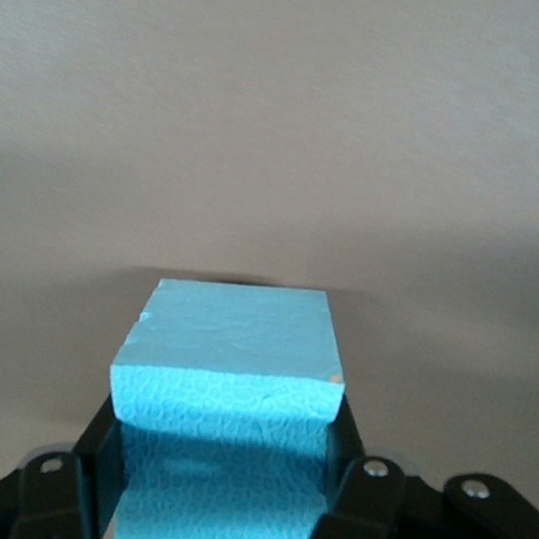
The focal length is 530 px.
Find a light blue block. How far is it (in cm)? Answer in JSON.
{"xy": [227, 371], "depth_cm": 12.7}
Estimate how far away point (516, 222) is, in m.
0.218
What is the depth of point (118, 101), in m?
0.208
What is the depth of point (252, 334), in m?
0.149
